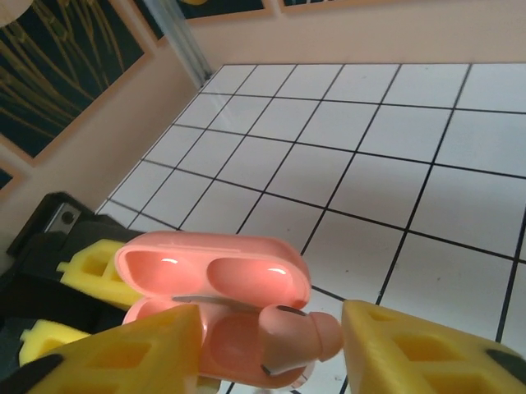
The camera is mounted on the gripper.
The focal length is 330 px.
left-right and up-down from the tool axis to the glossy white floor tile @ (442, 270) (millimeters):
right by 176 and down by 133
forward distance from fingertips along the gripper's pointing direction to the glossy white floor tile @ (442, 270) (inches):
7.4
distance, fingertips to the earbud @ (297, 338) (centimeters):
1.9
